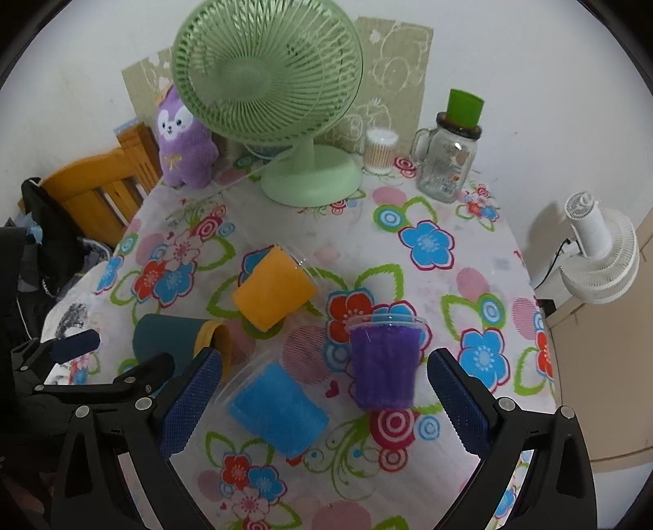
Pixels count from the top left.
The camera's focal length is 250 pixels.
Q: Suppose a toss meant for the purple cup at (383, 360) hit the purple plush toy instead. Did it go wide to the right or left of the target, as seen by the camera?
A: Left.
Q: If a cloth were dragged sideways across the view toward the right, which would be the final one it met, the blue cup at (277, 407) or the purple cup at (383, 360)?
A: The purple cup.
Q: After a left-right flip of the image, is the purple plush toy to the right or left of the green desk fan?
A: Right.
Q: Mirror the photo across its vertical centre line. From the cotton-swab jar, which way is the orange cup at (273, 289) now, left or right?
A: Right.
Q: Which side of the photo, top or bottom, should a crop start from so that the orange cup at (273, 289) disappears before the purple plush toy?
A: Bottom.
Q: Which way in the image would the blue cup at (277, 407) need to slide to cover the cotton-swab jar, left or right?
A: Right.
